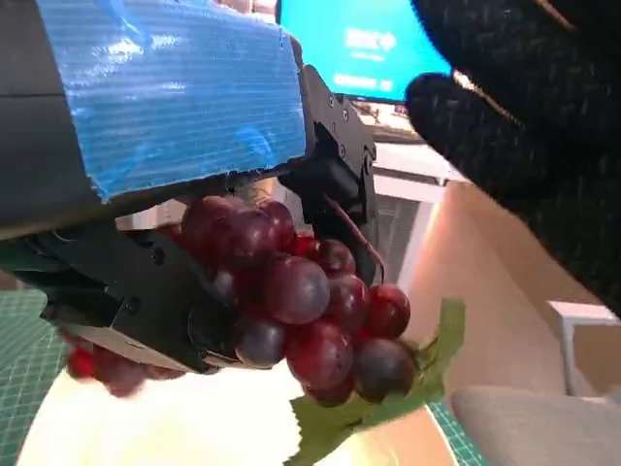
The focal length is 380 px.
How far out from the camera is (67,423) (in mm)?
210

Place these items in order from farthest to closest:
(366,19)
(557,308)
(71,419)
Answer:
(366,19)
(557,308)
(71,419)

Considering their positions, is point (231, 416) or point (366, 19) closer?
point (231, 416)

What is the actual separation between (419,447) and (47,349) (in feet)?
1.023

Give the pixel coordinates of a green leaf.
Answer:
(388, 402)

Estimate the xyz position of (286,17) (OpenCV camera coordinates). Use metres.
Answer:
(-0.061, -0.596, 1.037)

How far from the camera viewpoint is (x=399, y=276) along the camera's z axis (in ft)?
4.968

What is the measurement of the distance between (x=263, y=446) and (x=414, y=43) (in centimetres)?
113.1

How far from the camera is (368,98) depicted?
1.147 meters

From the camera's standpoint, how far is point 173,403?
282 mm

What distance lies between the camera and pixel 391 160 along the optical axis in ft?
3.456

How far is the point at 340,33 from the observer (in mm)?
1063

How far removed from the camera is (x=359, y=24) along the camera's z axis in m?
1.057

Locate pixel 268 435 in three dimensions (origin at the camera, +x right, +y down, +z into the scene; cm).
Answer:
(-2.9, 14.2, 26.9)

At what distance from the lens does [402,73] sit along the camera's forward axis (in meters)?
1.123

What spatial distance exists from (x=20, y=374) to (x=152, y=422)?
0.414ft

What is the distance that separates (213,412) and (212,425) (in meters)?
0.011

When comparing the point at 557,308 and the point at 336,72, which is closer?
the point at 557,308
